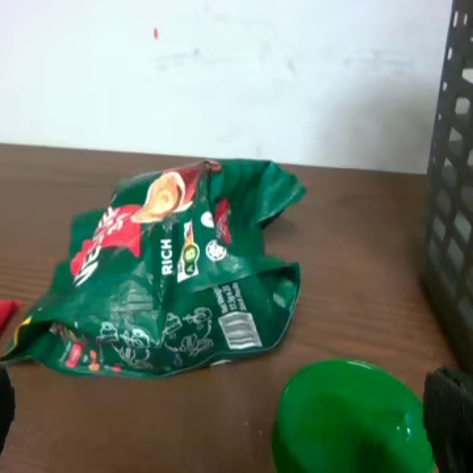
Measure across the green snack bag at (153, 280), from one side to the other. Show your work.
Real size: about 16.0 cm
Edges: (149, 377), (158, 172)
Apparent size = sqrt((158 - 149)^2 + (377 - 172)^2) = 205 px
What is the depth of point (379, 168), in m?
0.595
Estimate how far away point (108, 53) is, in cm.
57.8
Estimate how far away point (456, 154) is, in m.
0.293
